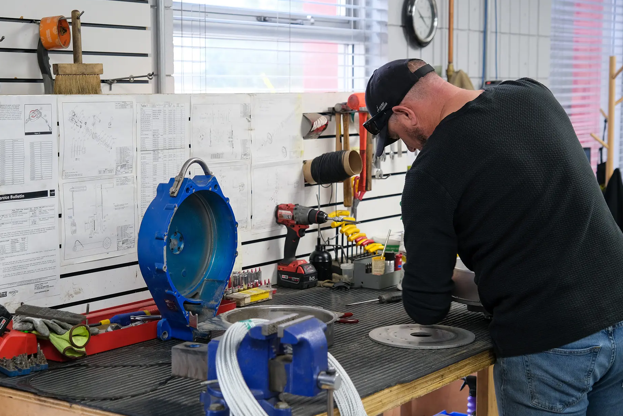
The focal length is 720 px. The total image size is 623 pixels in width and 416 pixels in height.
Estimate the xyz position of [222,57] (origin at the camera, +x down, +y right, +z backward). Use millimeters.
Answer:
(-591, -350, -2842)

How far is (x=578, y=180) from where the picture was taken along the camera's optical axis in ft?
5.44

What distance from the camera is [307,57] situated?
10.5 ft

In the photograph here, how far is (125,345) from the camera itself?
6.37ft

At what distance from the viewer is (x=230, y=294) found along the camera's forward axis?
2.32 meters

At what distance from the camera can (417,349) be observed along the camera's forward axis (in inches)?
73.7

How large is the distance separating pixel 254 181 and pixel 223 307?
60cm

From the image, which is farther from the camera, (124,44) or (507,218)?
(124,44)

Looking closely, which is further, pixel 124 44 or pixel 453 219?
pixel 124 44

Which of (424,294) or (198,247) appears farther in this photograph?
(198,247)

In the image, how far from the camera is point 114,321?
6.72 feet

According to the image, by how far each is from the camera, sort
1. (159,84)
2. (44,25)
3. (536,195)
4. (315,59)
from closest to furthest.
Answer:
(536,195), (44,25), (159,84), (315,59)

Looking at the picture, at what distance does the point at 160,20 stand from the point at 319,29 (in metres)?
0.97

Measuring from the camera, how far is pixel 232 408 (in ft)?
4.18

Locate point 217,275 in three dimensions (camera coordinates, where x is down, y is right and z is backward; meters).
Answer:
(0.20, -0.28, -2.14)

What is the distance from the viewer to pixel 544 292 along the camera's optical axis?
163cm

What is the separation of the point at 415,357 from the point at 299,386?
573 mm

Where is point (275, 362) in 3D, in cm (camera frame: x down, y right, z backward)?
(29, -7, -134)

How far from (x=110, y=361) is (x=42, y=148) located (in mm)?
645

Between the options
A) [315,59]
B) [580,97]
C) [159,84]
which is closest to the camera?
[159,84]

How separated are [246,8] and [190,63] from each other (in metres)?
0.39

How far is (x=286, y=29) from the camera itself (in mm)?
3083

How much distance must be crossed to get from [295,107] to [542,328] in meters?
1.45
